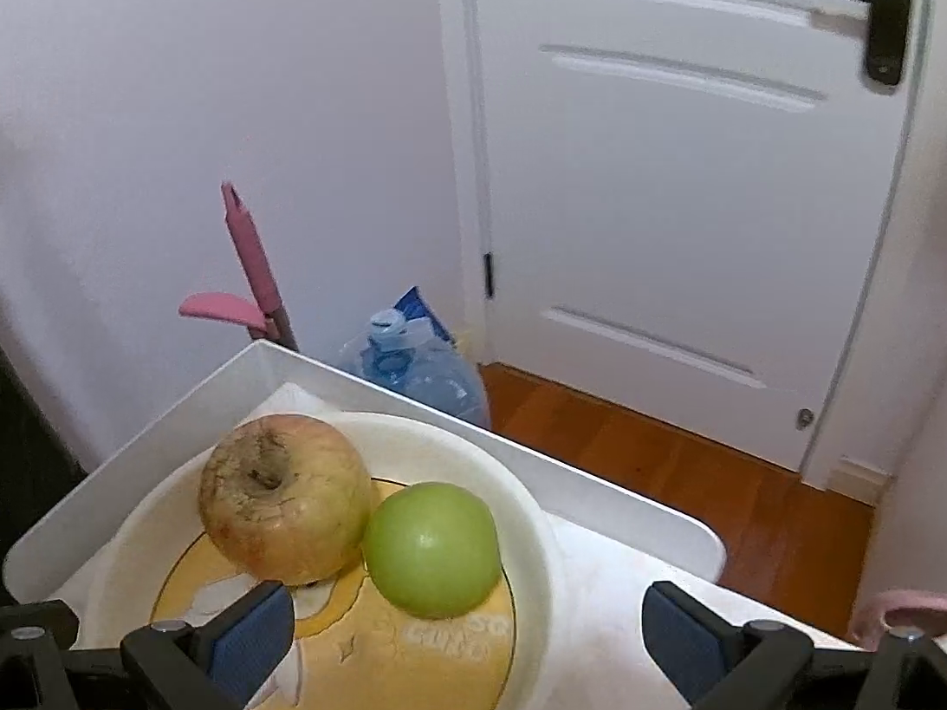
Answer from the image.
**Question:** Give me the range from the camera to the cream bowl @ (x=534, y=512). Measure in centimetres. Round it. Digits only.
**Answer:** 26

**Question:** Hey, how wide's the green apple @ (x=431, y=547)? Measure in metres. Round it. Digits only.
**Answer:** 0.05

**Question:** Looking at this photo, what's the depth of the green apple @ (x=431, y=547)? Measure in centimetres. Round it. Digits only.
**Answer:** 23

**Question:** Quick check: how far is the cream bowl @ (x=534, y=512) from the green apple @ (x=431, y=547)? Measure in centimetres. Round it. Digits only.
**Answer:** 5

